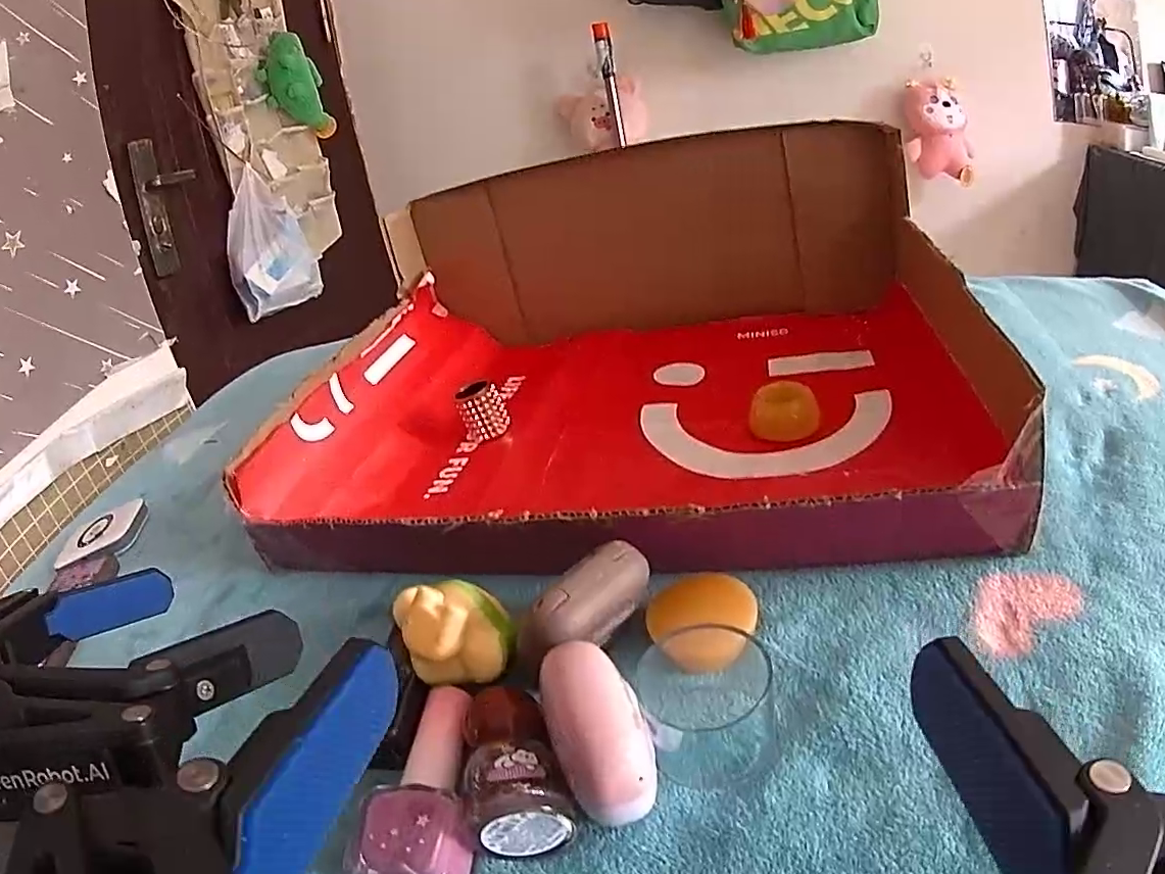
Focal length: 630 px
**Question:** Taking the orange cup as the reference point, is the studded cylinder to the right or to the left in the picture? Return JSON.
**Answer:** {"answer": "left"}

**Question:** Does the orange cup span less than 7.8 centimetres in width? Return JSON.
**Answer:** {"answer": true}

